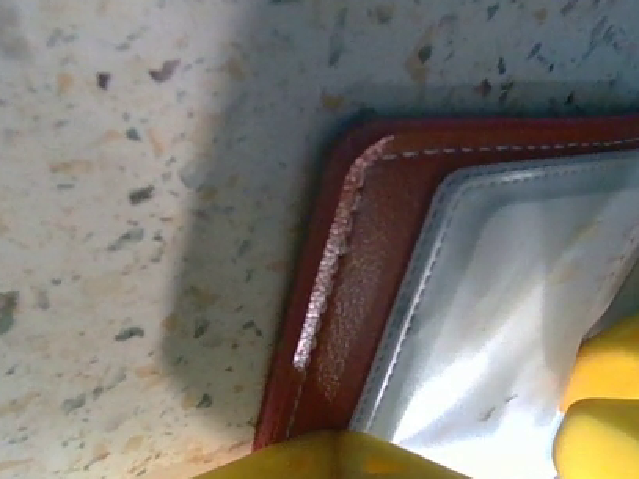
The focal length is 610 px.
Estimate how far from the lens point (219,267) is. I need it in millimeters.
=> It's roughly 64 mm from the lens.
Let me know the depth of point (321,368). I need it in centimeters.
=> About 8.0 cm.
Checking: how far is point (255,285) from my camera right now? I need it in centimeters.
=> Its depth is about 6.9 cm.
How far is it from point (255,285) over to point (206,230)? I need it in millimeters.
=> Best guess: 11 mm.
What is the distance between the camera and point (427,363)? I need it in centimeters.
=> I'd estimate 9.3 cm.
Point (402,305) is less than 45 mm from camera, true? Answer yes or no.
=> no
